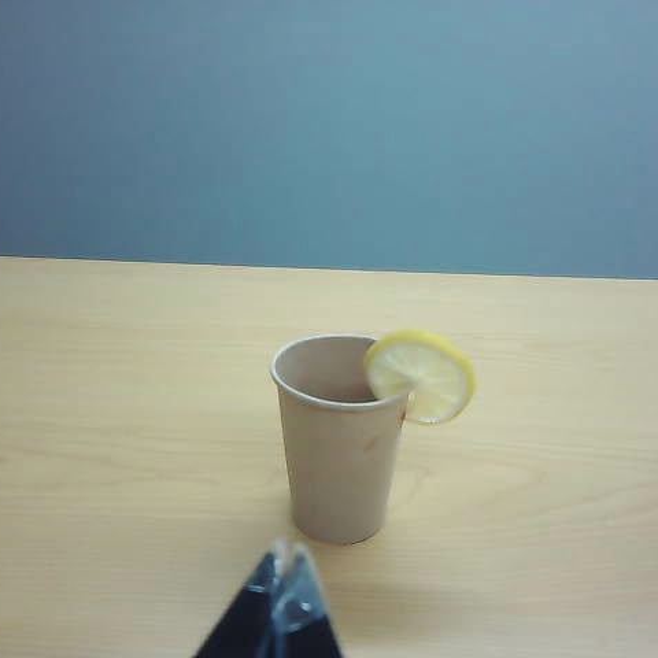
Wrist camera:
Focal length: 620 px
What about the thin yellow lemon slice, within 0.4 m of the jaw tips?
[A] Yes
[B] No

A

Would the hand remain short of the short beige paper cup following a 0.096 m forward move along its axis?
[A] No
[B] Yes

B

